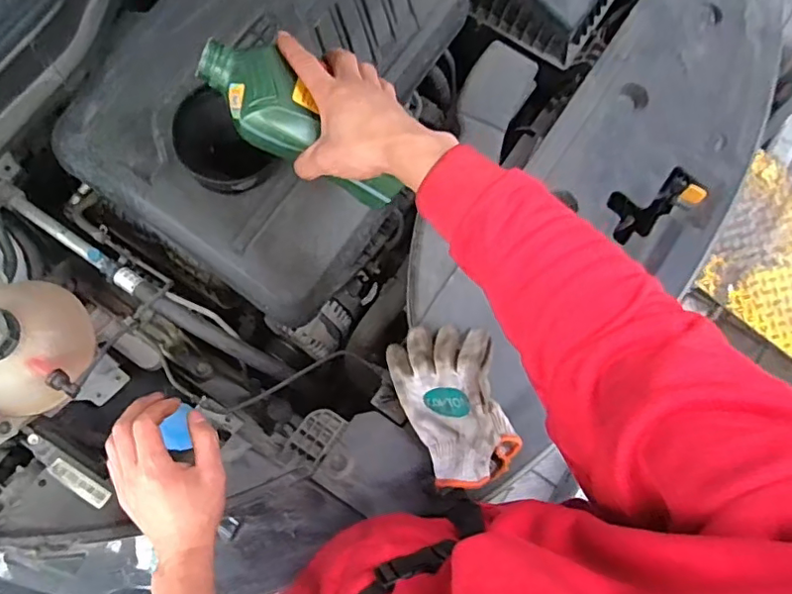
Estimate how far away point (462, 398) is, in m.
0.603
